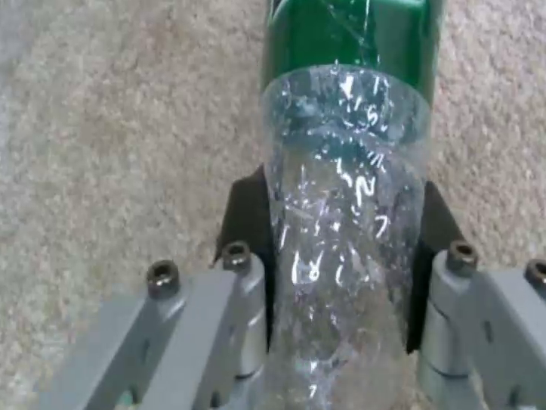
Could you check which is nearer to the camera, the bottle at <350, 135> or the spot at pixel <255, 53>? The bottle at <350, 135>.
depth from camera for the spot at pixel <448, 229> About 96 mm.
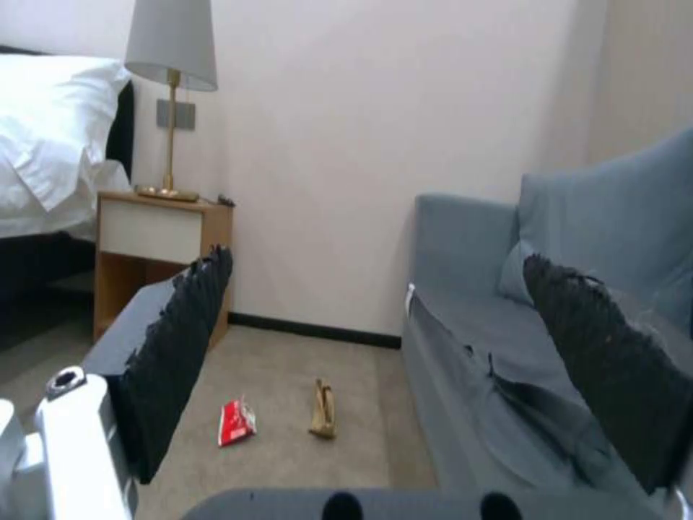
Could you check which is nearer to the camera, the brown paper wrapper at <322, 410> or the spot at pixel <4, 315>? The brown paper wrapper at <322, 410>.
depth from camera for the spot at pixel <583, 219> About 1168 mm.
